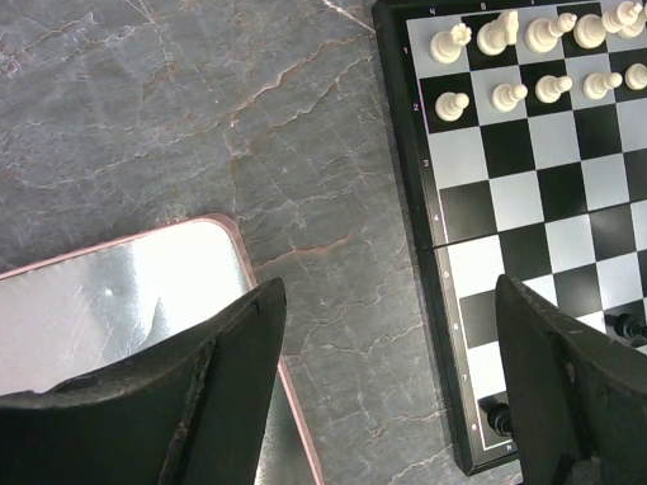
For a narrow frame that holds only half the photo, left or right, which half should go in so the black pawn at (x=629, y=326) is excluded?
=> left
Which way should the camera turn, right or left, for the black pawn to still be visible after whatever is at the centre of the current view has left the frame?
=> right
